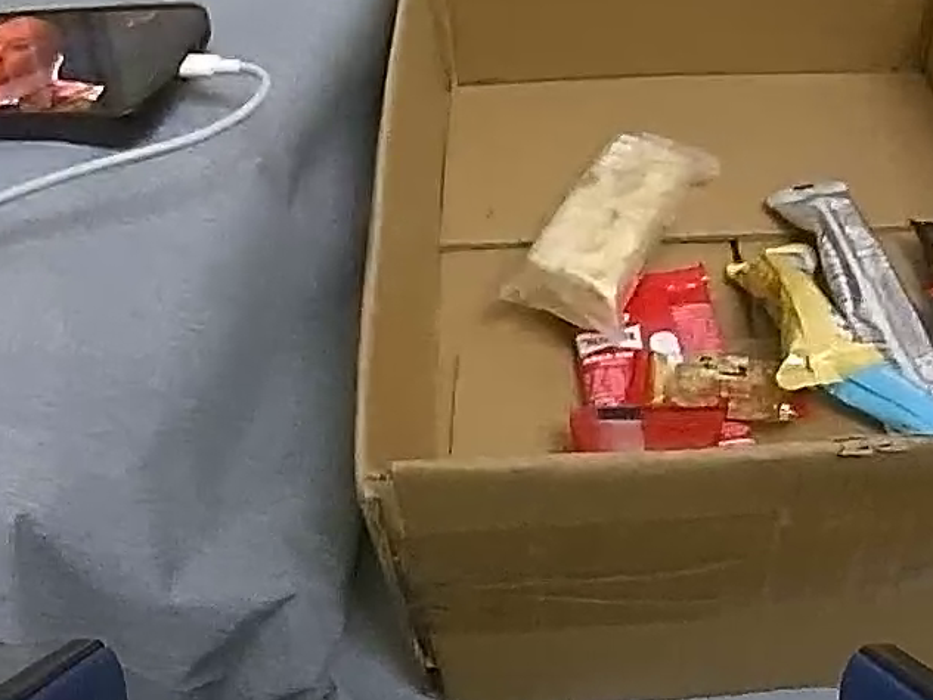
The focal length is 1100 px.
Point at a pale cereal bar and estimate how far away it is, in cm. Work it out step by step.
Pixel: (611, 208)
Edges: (563, 201), (648, 253)
Apparent span = sqrt((648 - 563)^2 + (253 - 201)^2) = 100 px
Actual span: about 4.3 cm
Distance = focal length * actual span / apparent span = 1100 * 4.3 / 100 = 47.3 cm
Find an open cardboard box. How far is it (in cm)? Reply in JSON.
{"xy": [786, 567], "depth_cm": 31.8}
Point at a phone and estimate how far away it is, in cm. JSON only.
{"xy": [21, 73], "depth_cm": 37.2}
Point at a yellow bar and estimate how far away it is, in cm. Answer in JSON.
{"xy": [800, 324], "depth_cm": 38.6}
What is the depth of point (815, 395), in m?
0.412
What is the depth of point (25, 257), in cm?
32.9
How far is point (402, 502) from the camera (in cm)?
29.8
